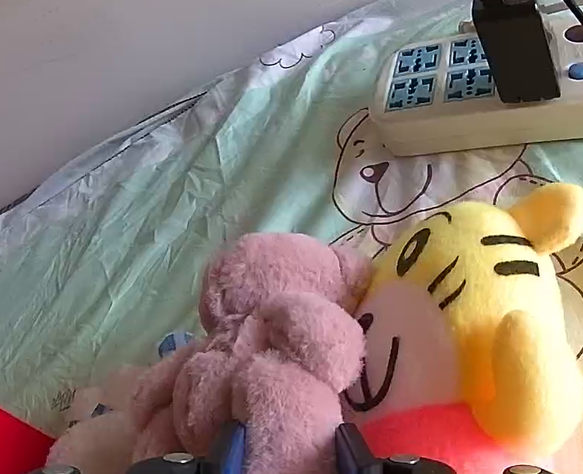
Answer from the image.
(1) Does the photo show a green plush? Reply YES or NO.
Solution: NO
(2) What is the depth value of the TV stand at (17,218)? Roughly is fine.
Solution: I'd need a view that shows the TV stand, and this one doesn't.
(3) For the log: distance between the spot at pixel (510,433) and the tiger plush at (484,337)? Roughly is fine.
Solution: Just about 0.03 m.
